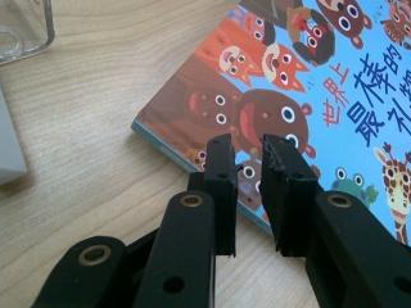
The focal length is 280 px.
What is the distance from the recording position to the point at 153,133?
0.404 feet

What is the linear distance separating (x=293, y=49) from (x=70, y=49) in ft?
0.409

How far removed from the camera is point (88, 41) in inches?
5.66

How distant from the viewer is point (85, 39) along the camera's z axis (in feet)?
0.471

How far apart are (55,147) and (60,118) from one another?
14 millimetres

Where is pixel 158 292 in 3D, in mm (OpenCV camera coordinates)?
(-8, 23, 47)

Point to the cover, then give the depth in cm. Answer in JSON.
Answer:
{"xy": [346, 82], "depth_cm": 18.1}

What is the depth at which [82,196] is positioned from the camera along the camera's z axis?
0.413 ft

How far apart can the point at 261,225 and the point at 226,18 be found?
0.371 ft

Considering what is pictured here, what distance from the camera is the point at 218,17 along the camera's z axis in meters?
0.180

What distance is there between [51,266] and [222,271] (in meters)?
0.077

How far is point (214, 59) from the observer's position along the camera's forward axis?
144 millimetres

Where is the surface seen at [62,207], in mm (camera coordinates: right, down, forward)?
(-61, 23, 122)

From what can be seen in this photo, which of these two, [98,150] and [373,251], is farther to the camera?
[98,150]

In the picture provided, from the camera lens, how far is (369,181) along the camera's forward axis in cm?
16.7

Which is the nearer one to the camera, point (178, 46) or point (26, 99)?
point (26, 99)

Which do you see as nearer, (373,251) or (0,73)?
(373,251)

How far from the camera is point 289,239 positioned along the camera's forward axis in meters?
0.081
